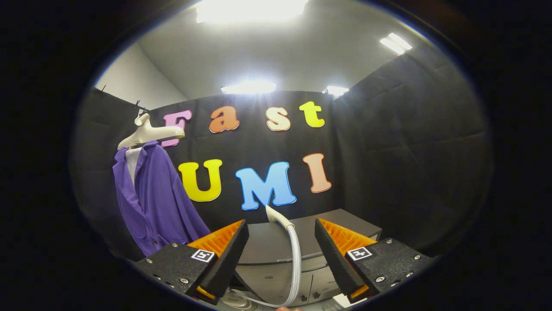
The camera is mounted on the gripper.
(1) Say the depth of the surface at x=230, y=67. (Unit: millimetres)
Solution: 1830 mm
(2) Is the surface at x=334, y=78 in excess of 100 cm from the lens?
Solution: yes
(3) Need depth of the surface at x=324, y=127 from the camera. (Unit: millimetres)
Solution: 1022 mm
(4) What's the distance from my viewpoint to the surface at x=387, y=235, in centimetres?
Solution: 56.8 cm
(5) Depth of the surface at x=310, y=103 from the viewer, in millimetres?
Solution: 1056 mm
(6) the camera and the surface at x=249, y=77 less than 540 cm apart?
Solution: yes
